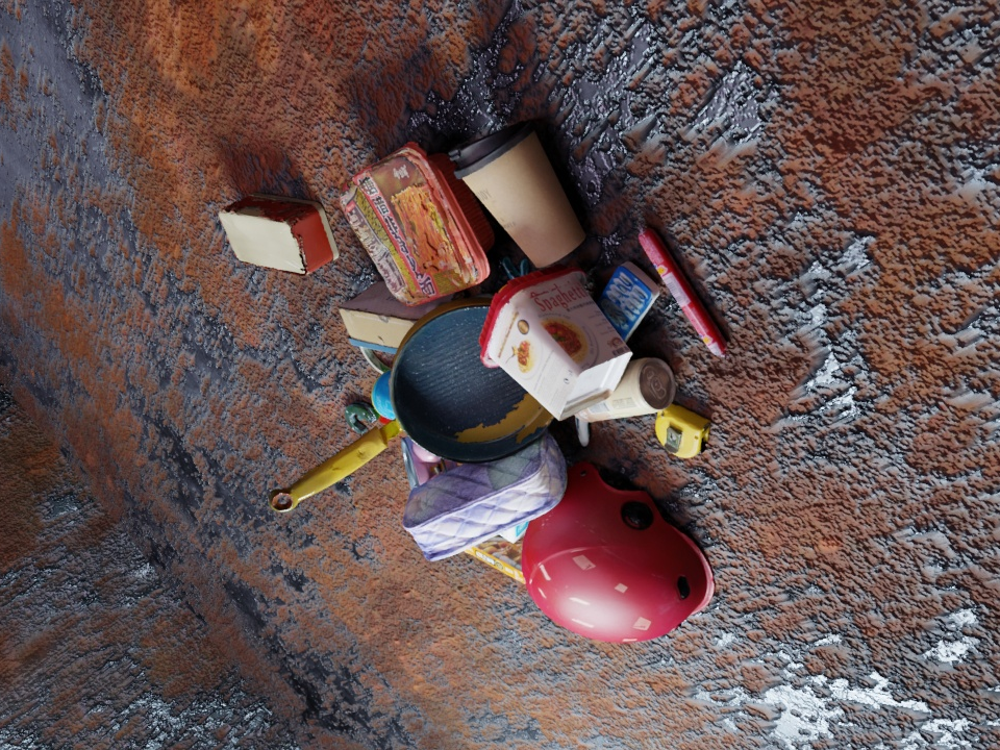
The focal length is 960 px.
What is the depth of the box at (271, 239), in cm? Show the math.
Edges: (222, 225), (335, 241)
Physical size across the view ~ 15.4 cm
Size in pixels = sqrt((335 - 222)**2 + (241 - 225)**2) = 114 px
Depth = focal length * physical size / size in pixels = 960 * 15.4 / 114 = 129.7 cm
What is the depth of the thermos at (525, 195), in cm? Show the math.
Edges: (487, 136), (550, 265)
Physical size across the view ~ 14.2 cm
Size in pixels = sqrt((550 - 487)**2 + (265 - 136)**2) = 144 px
Depth = focal length * physical size / size in pixels = 960 * 14.2 / 144 = 94.7 cm
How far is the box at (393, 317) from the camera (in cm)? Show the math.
Edges: (339, 312), (450, 297)
Physical size across the view ~ 14.0 cm
Size in pixels = sqrt((450 - 339)**2 + (312 - 297)**2) = 112 px
Depth = focal length * physical size / size in pixels = 960 * 14.0 / 112 = 120.0 cm
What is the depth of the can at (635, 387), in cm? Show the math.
Edges: (590, 422), (656, 357)
Physical size across the view ~ 9.8 cm
Size in pixels = sqrt((656 - 590)**2 + (422 - 357)**2) = 93 px
Depth = focal length * physical size / size in pixels = 960 * 9.8 / 93 = 101.2 cm
